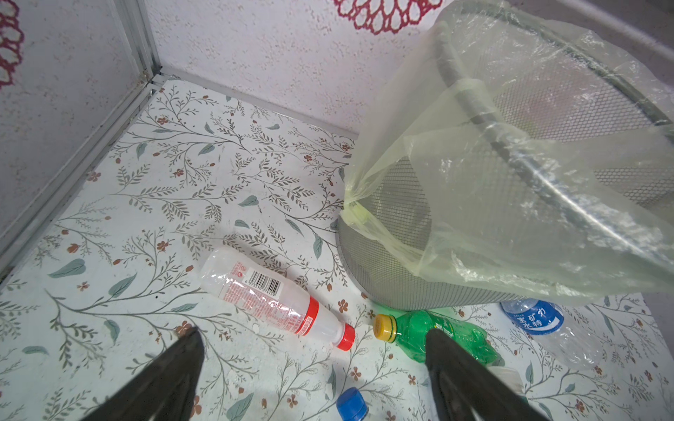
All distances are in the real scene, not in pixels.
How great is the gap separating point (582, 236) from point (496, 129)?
6.4 centimetres

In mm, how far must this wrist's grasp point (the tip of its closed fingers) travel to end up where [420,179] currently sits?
115

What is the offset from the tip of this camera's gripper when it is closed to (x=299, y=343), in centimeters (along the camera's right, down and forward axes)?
(-2.7, 11.4, 21.0)

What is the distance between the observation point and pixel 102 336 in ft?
0.849

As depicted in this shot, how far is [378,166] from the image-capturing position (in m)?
0.225

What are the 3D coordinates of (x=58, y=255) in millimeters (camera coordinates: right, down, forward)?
(-315, 53, 282)

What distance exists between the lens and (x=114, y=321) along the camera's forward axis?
0.268 metres

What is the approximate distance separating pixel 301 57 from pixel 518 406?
1.608 ft

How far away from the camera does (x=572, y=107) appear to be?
0.852 ft

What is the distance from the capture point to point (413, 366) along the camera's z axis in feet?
1.080

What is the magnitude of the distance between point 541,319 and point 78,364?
610 millimetres

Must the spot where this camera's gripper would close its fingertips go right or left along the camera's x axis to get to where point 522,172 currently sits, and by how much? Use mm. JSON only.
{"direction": "right", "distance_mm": 103}

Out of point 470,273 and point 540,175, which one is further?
point 470,273

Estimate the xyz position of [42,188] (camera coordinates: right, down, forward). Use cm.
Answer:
(-37.6, -2.5, 31.7)

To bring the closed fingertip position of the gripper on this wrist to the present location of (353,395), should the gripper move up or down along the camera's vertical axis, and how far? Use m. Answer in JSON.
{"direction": "down", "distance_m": 0.142}

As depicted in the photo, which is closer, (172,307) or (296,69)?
(172,307)

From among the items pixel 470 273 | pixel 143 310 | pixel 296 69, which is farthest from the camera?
pixel 296 69

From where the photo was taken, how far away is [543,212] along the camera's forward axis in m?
0.121

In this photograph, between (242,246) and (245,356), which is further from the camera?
(242,246)

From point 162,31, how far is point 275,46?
210mm

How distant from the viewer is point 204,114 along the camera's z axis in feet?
1.430

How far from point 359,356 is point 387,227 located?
0.616 feet

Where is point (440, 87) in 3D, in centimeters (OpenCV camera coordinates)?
(7.7, -7.3, 15.2)

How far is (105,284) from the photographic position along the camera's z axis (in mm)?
281

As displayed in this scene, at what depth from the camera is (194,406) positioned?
25.3 centimetres

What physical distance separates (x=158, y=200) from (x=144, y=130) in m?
0.131

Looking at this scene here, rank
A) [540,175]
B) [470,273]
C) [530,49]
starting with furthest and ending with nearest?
[530,49], [470,273], [540,175]
